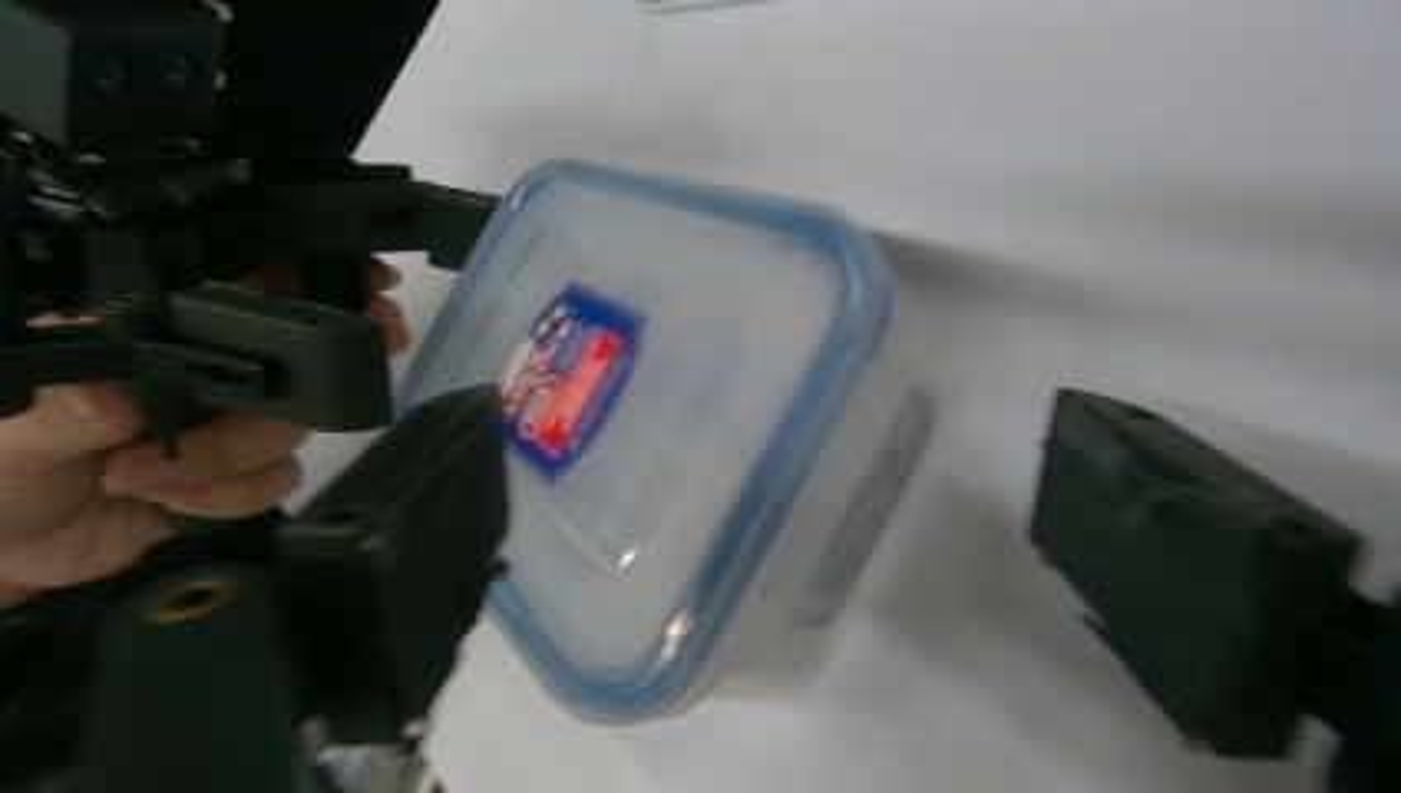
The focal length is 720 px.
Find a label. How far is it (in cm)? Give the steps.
Location: (569, 368)
Endpoints: (522, 458), (611, 299)
Span in the image = √((611 - 522)² + (458 - 299)²) = 182 px
Physical span ≈ 3.6 cm
Depth = focal length × physical span / span in the image = 720 × 3.6 / 182 = 14.2 cm
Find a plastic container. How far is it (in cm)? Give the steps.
Location: (669, 308)
Endpoints: (536, 667), (770, 200)
Span in the image = √((770 - 536)² + (667 - 200)²) = 522 px
Physical span ≈ 9.0 cm
Depth = focal length × physical span / span in the image = 720 × 9.0 / 522 = 12.4 cm
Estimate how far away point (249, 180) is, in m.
0.204
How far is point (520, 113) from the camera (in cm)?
32.3
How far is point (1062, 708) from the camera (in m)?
0.115
